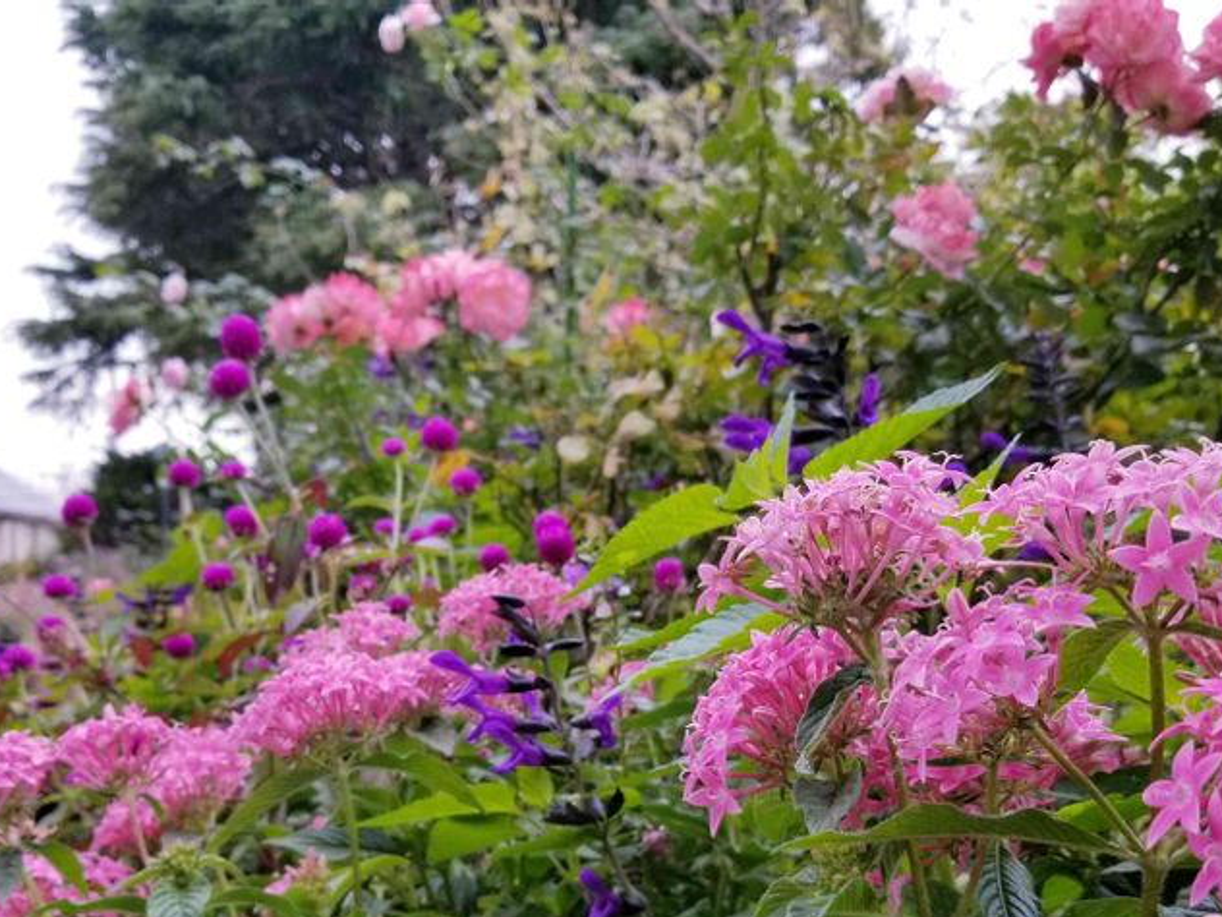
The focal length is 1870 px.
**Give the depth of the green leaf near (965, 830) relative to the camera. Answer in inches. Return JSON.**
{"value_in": 16.3}

